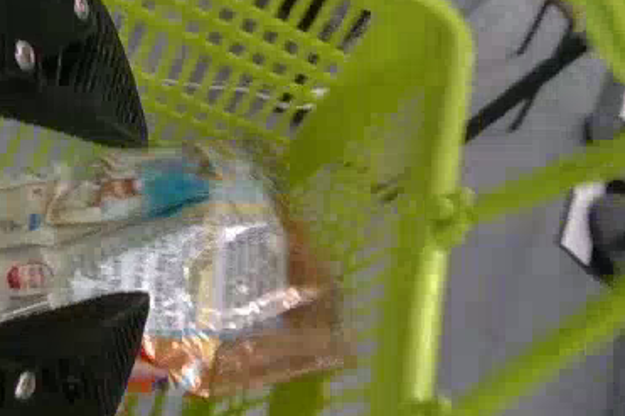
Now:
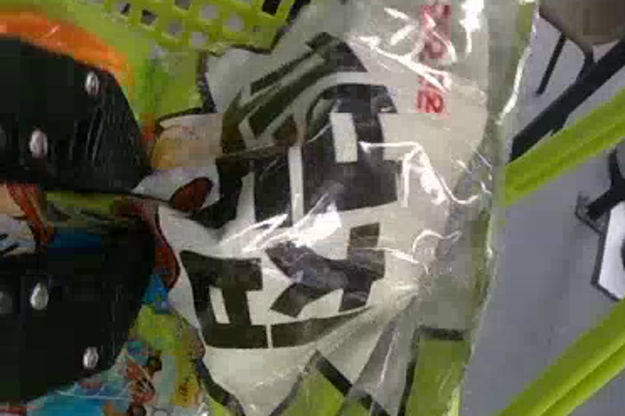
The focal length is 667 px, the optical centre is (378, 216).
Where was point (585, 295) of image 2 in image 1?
[549, 251]
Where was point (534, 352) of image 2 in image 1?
[496, 306]
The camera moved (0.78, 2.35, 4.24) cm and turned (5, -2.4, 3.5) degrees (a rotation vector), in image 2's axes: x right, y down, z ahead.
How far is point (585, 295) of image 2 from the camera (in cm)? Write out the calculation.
Match in image 1: (549, 251)
Lens distortion: small
Corrected for the turn = (549, 251) rotated by (-5, 2.4, -3.5) degrees = (584, 299)
Parallax in y = 299 − 295 = 4 px, too small to triangulate
Depth by eye ≈ 178.9 cm
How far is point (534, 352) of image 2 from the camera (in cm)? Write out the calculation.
Match in image 1: (496, 306)
Lens distortion: small
Corrected for the turn = (496, 306) rotated by (-5, 2.4, -3.5) degrees = (534, 359)
Parallax in y = 359 − 352 = 7 px, too small to triangulate
Depth by eye ≈ 161.4 cm
